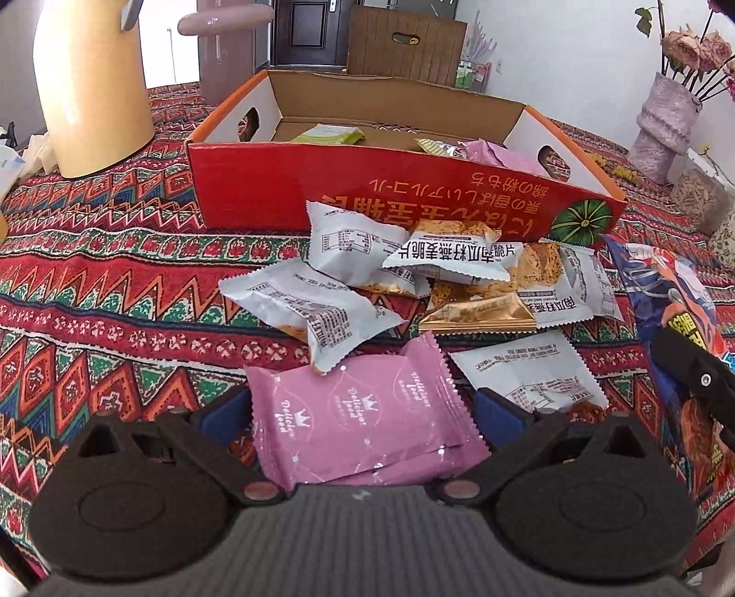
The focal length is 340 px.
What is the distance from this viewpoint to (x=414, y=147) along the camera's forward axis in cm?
34.5

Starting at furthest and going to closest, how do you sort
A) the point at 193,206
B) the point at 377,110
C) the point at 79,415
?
the point at 377,110 → the point at 193,206 → the point at 79,415

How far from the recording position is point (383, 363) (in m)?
0.144

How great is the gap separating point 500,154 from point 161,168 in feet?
1.051

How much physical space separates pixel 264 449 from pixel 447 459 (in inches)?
2.66

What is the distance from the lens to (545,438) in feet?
0.242

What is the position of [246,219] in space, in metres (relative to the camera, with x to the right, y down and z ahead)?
(-0.080, -0.059, 0.220)

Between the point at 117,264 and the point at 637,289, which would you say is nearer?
the point at 637,289

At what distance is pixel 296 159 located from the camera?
0.606 feet

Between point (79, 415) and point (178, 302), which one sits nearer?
point (79, 415)

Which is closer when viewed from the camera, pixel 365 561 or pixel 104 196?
pixel 365 561

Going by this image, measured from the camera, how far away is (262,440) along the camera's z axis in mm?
118

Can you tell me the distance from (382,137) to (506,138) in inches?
6.63

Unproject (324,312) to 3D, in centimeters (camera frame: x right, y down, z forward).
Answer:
(-1.7, 0.3, 15.1)

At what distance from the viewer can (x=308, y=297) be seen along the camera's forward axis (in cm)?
16.5

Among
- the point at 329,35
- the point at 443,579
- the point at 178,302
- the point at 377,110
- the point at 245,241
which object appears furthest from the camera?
the point at 329,35

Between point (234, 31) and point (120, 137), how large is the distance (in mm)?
232

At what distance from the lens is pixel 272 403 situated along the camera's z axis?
0.128 meters

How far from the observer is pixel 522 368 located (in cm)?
16.5

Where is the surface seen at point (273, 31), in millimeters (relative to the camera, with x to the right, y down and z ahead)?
(-1155, -3542, 3260)

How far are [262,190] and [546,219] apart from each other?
198 millimetres

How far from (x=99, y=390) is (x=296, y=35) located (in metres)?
4.877

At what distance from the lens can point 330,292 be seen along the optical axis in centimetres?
17.3
